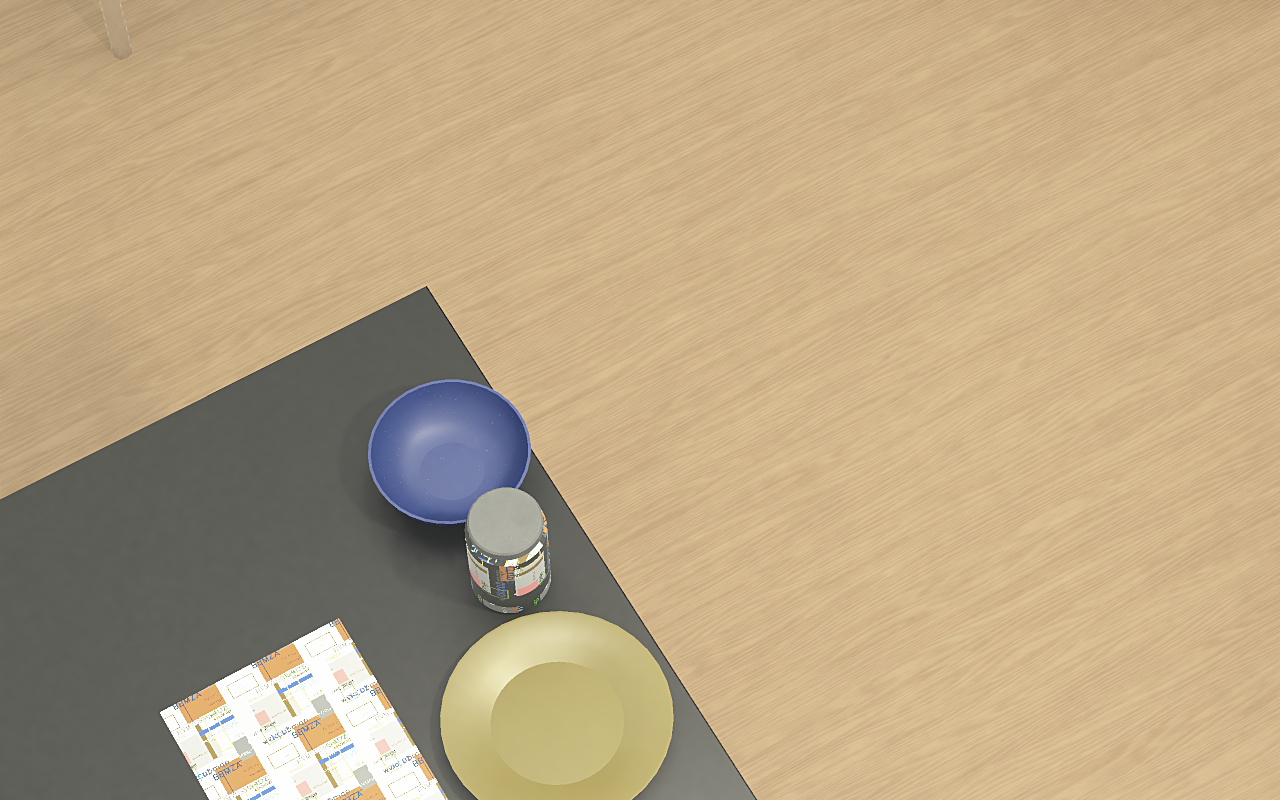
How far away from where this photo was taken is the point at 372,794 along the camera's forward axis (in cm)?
361.7

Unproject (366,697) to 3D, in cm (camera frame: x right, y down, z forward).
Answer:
(-28.3, 30.8, 366.9)

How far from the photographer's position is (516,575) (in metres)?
3.629

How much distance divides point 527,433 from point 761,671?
36.59 inches

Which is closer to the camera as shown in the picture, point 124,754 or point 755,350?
point 124,754

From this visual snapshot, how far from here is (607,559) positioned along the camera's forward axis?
4.666 m

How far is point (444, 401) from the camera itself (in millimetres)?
3804

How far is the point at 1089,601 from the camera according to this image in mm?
4628

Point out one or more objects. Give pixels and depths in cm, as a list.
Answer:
- plate (556, 711): 365.4 cm
- bowl (447, 449): 380.2 cm

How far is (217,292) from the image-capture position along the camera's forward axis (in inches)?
191.71

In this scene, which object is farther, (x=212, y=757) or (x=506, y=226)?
(x=506, y=226)

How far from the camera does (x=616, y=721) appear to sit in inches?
143.61

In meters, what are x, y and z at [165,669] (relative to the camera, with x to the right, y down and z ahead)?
(-0.494, 0.281, 3.687)

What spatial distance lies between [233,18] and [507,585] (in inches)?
66.14

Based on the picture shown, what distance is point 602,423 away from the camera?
4764 mm

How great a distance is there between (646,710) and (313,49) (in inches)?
67.05

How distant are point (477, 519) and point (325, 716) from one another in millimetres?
264
